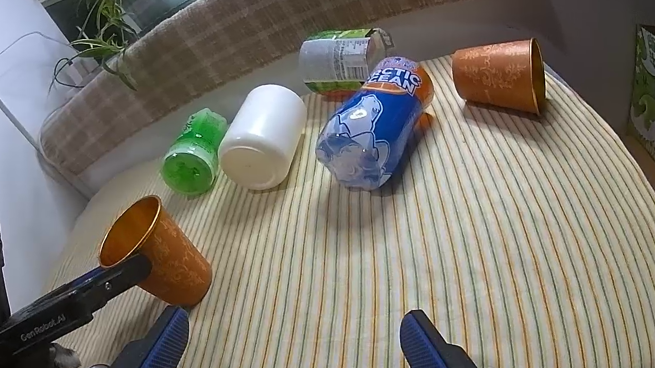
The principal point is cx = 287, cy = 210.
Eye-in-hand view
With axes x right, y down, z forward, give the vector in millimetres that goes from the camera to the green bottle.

(-118, -59, 356)

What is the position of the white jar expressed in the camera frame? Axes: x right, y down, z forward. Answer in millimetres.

(-29, -65, 278)

